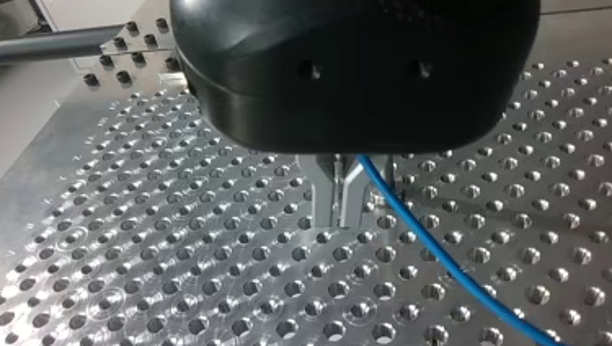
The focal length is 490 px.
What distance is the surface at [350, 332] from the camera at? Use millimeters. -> 202 mm.
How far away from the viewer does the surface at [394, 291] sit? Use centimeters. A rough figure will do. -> Roughly 21 cm from the viewpoint.
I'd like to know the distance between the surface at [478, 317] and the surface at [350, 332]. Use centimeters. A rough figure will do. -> Somewhere around 5 cm.
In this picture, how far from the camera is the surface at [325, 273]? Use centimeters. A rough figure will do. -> Somewhere near 23 cm.
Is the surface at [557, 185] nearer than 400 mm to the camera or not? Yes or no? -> Yes
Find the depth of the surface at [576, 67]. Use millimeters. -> It's roughly 309 mm from the lens.
